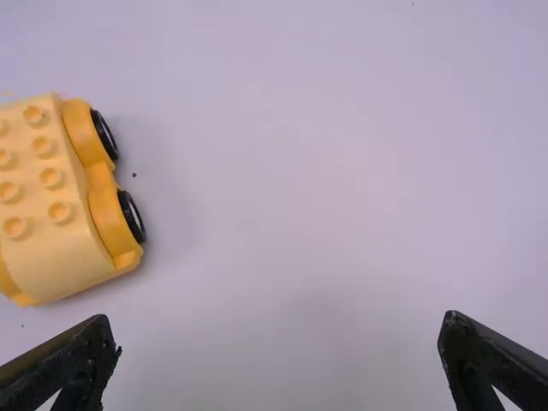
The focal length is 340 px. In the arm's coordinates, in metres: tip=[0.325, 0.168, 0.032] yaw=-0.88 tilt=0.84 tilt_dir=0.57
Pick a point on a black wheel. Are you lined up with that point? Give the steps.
Black wheel: at (130, 210)
Going straight down, the gripper lands at: (259, 336)
Offset right in the image ≈ -0.060 m
Offset up in the image ≈ 0.053 m
Image right, in the arm's axes = (cos(yaw), sin(yaw)) = (cos(-0.88), sin(-0.88)) = (0.637, -0.771)
Image up, in the arm's axes = (-sin(yaw), cos(yaw)) = (0.771, 0.637)
Move = offset right × image right + offset up × image up = -0.060 × (0.637, -0.771) + 0.053 × (0.771, 0.637) = (0.003, 0.080) m
Goal = tip + move = (0.325, 0.168) + (0.003, 0.080) = (0.328, 0.248) m
Length of the move = √(0.003² + 0.080²) = 0.080 m
Lined up (within 0.02 m)? 0.080 ≥ 0.02, so no
